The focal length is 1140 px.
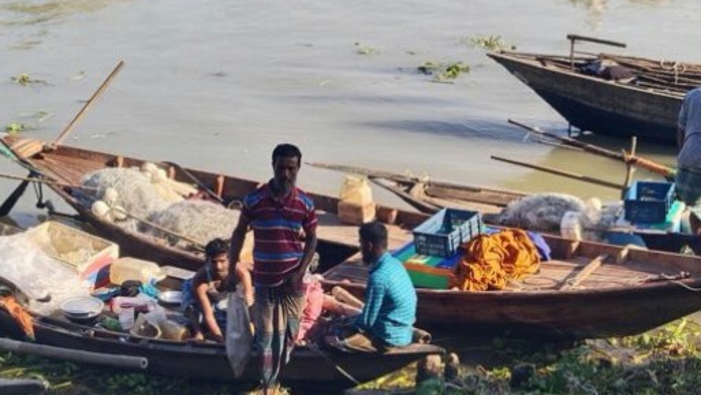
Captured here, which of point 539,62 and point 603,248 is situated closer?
point 603,248

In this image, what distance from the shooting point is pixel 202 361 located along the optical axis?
7.07 meters

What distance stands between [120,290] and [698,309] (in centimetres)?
387

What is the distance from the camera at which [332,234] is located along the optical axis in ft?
28.4

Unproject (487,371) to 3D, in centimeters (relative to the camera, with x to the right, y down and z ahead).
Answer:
(90, 114, 746)

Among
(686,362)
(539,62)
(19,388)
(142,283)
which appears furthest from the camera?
(539,62)

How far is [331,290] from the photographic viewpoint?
758cm

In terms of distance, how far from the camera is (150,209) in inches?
361

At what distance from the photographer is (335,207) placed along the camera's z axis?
29.9 ft

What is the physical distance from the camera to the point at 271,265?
6294 millimetres

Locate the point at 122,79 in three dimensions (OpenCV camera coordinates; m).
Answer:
(-3.19, -1.64, 16.04)

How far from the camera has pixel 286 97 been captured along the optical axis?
14.9 metres

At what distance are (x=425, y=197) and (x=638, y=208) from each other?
6.46ft

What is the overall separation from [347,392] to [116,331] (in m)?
1.59

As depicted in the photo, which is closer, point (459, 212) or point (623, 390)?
point (623, 390)

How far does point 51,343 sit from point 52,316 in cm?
21

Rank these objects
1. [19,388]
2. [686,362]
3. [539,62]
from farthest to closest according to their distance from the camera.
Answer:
[539,62]
[686,362]
[19,388]

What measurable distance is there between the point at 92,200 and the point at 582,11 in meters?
12.6

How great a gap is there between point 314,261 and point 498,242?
1248 millimetres

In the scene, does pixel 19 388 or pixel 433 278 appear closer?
pixel 19 388

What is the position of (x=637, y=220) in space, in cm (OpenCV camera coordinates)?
(208, 17, 818)

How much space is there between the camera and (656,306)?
7058mm

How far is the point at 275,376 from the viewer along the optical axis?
6.66 m
